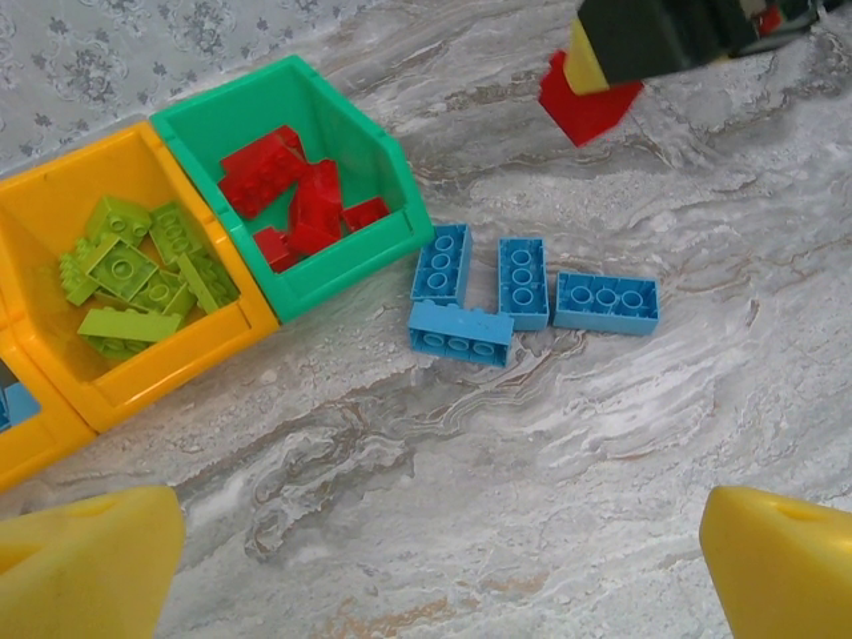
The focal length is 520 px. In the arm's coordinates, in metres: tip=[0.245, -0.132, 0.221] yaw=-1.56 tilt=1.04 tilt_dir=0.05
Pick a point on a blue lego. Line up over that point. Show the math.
Blue lego: at (474, 336)
Going straight down, the gripper lands at: (468, 613)
Offset right in the image: about 0.010 m
Offset up in the image: about 0.144 m
Image right, in the arm's axes = (cos(yaw), sin(yaw)) = (cos(-1.56), sin(-1.56)) = (0.011, -1.000)
Image up, in the arm's axes = (-sin(yaw), cos(yaw)) = (1.000, 0.011)
Move = offset right * image right + offset up * image up = 0.010 * (0.011, -1.000) + 0.144 * (1.000, 0.011) = (0.144, -0.008) m
Target = tip + move = (0.245, -0.132) + (0.144, -0.008) = (0.389, -0.140) m
Length of the move = sqrt(0.144^2 + (-0.008)^2) = 0.144 m
Lined up already (within 0.02 m)? 0.144 >= 0.02, so no
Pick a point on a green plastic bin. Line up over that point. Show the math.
Green plastic bin: at (220, 120)
Going straight down, the gripper lands at: (468, 613)
Offset right in the image: about -0.174 m
Offset up in the image: about 0.318 m
Image right, in the arm's axes = (cos(yaw), sin(yaw)) = (cos(-1.56), sin(-1.56)) = (0.011, -1.000)
Image up, in the arm's axes = (-sin(yaw), cos(yaw)) = (1.000, 0.011)
Move = offset right * image right + offset up * image up = -0.174 * (0.011, -1.000) + 0.318 * (1.000, 0.011) = (0.316, 0.177) m
Target = tip + move = (0.245, -0.132) + (0.316, 0.177) = (0.561, 0.045) m
Length of the move = sqrt(0.316^2 + 0.177^2) = 0.362 m
Lined up already (within 0.02 m)? 0.362 >= 0.02, so no
